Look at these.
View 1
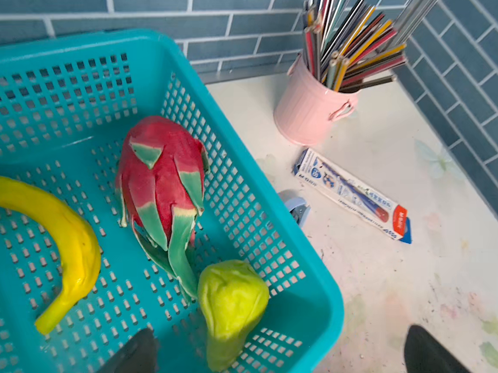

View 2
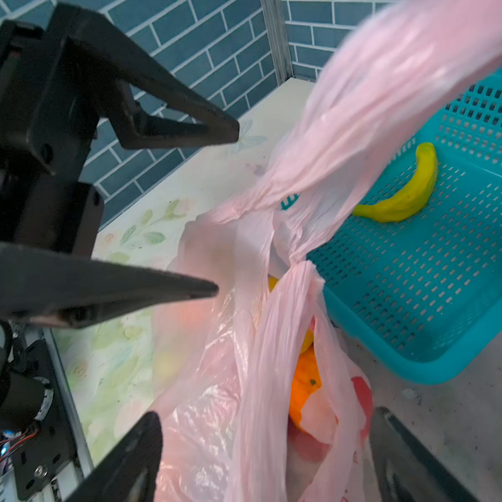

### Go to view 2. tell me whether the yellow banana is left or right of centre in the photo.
Right

